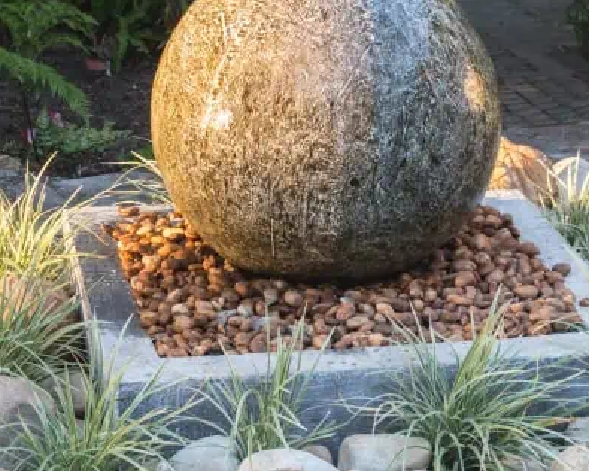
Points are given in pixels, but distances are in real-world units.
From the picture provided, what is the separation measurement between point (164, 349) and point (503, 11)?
26.4ft

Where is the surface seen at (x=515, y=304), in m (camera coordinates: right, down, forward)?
(0.71, 0.22, 4.51)

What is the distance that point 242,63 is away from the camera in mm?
4353

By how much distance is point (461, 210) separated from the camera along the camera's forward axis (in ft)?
15.1

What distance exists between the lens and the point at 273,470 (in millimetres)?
3737

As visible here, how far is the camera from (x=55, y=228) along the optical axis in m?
4.81

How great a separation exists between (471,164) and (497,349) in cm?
69

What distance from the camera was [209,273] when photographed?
4760 mm

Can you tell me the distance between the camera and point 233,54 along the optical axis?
438cm

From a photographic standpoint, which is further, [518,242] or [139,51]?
[139,51]

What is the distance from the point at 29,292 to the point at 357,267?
104cm

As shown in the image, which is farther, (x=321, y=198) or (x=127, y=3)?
(x=127, y=3)

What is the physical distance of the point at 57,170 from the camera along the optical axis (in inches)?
286

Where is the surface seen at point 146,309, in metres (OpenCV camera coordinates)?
(-0.47, 0.23, 4.54)

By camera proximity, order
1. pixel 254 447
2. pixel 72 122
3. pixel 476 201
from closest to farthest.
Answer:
pixel 254 447
pixel 476 201
pixel 72 122

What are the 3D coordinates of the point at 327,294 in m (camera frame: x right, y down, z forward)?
(0.11, 0.19, 4.63)

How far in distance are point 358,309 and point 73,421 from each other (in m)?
1.11

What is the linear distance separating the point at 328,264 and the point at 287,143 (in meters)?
0.45

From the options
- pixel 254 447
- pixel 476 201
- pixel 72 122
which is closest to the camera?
pixel 254 447

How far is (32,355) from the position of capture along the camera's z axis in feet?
14.4

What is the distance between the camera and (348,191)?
14.3ft

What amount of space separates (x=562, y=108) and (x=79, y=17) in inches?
131

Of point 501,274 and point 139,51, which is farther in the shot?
point 139,51
